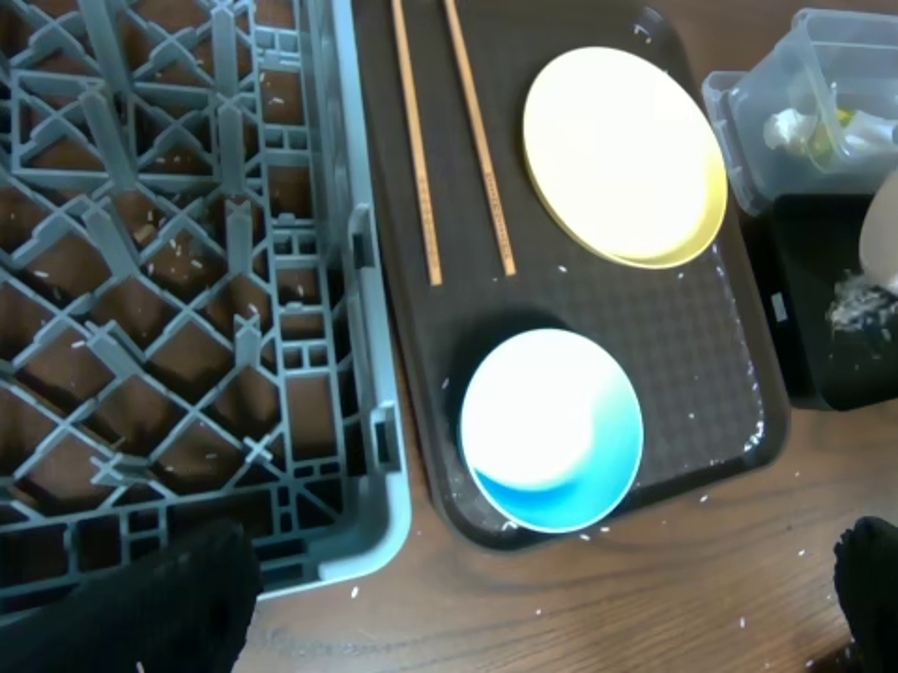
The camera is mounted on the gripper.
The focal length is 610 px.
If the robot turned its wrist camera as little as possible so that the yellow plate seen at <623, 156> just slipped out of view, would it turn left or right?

left

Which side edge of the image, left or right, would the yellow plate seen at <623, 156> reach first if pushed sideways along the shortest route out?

right

